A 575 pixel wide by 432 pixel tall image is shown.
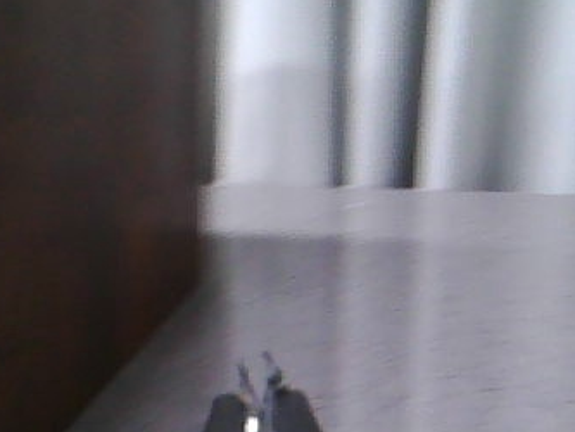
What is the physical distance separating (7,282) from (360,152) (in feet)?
1.580

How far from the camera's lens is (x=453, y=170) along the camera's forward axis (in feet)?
2.409

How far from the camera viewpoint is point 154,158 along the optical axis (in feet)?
1.413

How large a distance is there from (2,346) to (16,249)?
0.115 ft

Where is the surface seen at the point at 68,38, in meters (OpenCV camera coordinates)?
(-0.086, -0.069, 0.330)

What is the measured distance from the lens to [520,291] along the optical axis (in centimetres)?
53.0

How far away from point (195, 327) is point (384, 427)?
14.8 centimetres

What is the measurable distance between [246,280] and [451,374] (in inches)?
6.98

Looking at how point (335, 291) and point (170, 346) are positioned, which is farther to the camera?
point (335, 291)

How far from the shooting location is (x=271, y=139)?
30.11 inches

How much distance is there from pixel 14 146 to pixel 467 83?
488 millimetres

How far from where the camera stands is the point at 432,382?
407 millimetres

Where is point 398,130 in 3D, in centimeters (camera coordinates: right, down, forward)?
(9.6, -7.4, 73.8)

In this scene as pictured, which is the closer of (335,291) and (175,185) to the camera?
(175,185)

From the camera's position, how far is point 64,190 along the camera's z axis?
33.8 centimetres

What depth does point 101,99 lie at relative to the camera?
0.363m

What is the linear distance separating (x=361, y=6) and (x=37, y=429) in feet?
1.565

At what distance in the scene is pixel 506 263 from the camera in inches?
22.91

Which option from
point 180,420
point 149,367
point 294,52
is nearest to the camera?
point 180,420

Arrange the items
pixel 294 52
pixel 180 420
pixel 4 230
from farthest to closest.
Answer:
pixel 294 52
pixel 180 420
pixel 4 230

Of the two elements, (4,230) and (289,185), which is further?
(289,185)

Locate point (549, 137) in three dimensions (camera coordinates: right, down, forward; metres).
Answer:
(0.224, -0.067, 0.733)

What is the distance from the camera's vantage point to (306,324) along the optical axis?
482mm
